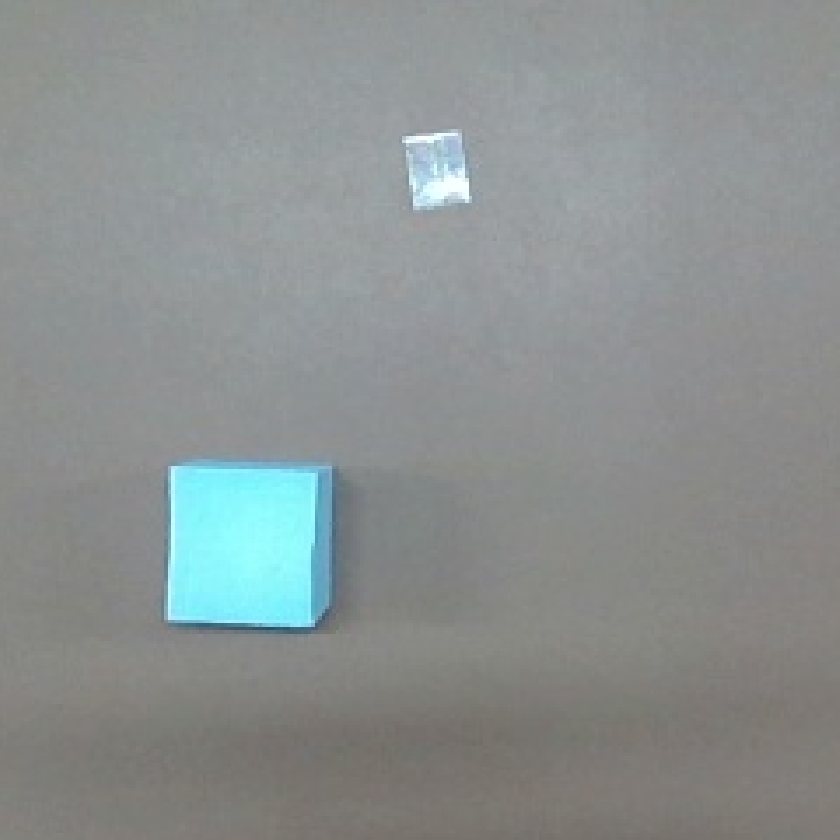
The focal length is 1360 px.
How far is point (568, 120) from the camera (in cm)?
56.5
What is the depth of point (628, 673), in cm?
60.2
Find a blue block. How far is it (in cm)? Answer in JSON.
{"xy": [253, 523], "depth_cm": 53.9}
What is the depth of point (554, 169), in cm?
56.8
